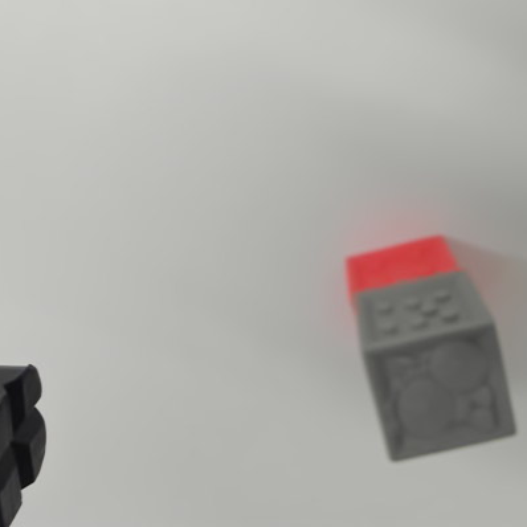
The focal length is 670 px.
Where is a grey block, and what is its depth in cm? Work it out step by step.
Location: (431, 344)
Edge pixels: (416, 281), (453, 448)
Size in the image = sqrt((453 - 416)^2 + (448 - 281)^2) = 171 px
True size: about 7.2 cm
Distance from the camera = focal length * true size / size in the image = 670 * 7.2 / 171 = 28.2 cm
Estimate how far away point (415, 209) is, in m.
0.357
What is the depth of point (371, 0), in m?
0.324
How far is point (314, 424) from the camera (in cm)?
39.4
